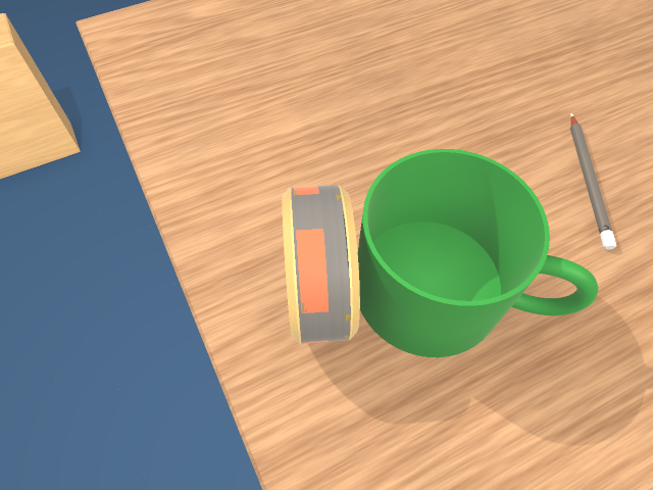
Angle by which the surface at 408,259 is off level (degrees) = 0°
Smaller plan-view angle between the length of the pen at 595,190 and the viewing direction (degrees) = 1°
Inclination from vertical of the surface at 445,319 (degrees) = 0°
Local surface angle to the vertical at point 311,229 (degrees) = 85°
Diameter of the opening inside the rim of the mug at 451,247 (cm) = 9 cm
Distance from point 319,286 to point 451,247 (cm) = 12 cm
